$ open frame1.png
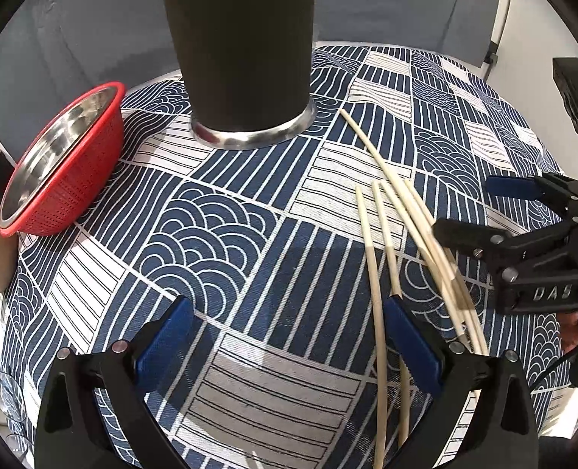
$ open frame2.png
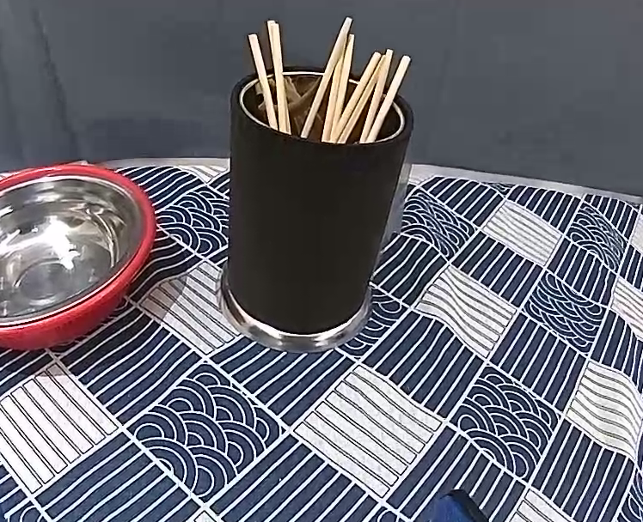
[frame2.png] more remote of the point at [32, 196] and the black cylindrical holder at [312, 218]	The point at [32, 196].
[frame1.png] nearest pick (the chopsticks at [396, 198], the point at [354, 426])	The point at [354, 426].
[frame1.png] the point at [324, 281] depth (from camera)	122 millimeters.
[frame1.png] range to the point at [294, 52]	121 millimeters.
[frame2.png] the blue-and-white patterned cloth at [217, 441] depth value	309 millimeters.
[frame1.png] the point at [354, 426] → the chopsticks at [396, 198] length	142 millimeters.
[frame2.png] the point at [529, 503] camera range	309 millimeters.
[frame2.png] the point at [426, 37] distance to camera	456 millimeters.
